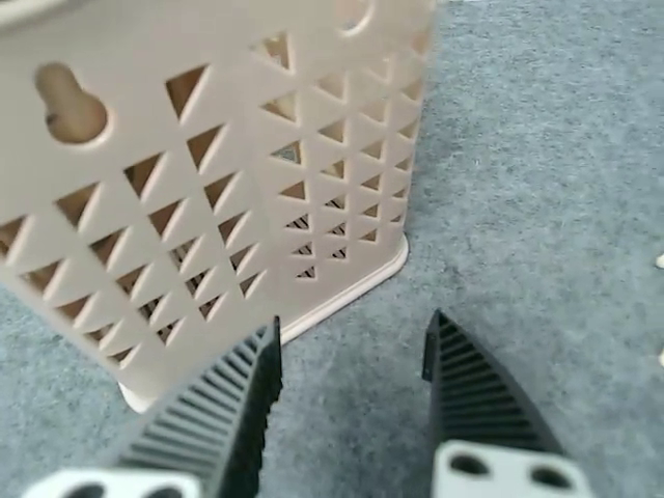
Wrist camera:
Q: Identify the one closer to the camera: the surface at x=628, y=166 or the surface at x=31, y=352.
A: the surface at x=31, y=352
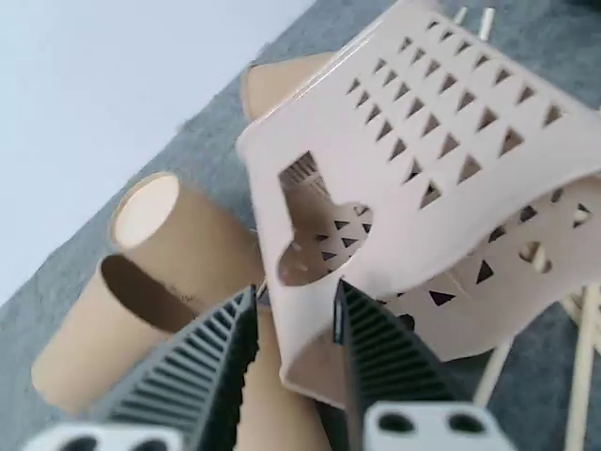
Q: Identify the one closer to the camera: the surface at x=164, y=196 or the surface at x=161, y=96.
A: the surface at x=164, y=196
